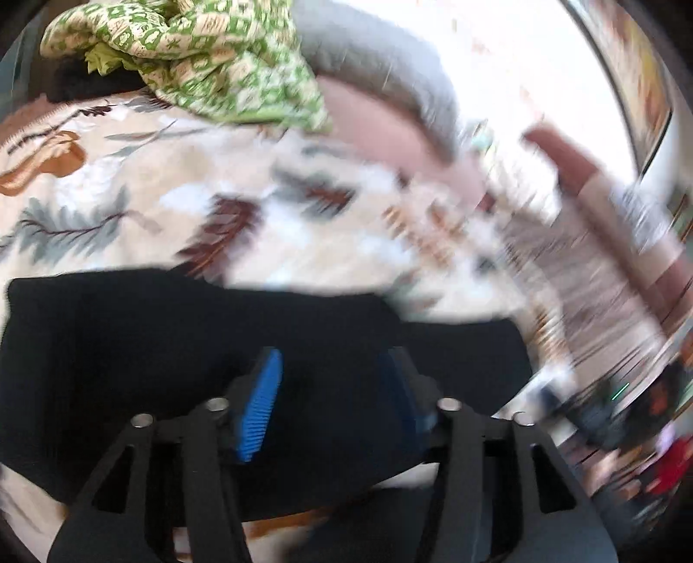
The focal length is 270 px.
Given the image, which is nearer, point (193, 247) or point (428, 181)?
point (193, 247)

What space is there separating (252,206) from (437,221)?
38.8 cm

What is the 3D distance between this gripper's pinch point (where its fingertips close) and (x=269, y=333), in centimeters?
4.5

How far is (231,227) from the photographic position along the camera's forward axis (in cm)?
22.5

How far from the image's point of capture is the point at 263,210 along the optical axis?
0.261m

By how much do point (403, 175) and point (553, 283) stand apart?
0.520m

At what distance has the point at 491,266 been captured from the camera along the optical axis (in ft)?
1.664

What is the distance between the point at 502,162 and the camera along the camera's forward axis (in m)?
0.678

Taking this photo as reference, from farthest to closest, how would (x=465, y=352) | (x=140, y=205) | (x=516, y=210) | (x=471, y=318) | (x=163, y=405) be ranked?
(x=516, y=210)
(x=471, y=318)
(x=465, y=352)
(x=140, y=205)
(x=163, y=405)

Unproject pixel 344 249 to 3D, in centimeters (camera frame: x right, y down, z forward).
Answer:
(1.3, -3.7, 28.5)

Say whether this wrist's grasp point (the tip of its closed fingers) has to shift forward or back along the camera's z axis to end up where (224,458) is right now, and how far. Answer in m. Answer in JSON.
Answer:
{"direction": "back", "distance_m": 0.073}

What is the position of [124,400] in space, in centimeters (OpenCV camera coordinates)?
(-9.9, 5.6, 8.9)

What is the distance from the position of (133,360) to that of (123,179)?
0.155m

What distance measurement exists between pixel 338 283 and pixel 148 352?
0.173 metres

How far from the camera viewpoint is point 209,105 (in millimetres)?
336

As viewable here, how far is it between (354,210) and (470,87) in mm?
856

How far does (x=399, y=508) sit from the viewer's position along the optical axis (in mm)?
136

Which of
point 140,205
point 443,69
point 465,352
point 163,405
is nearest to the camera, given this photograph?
point 163,405

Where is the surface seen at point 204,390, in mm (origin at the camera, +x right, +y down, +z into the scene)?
(-64, 53, 115)

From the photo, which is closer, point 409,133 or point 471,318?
point 471,318

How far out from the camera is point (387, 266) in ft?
0.996

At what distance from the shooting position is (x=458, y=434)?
61 millimetres

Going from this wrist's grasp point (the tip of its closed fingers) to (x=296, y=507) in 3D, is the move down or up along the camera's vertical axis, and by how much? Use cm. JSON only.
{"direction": "down", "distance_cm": 9.0}

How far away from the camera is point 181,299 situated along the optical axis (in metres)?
0.133

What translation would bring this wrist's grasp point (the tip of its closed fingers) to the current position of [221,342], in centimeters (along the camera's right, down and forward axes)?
(-5.9, -0.3, 0.3)

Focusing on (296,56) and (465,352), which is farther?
(296,56)

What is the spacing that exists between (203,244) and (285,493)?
0.184m
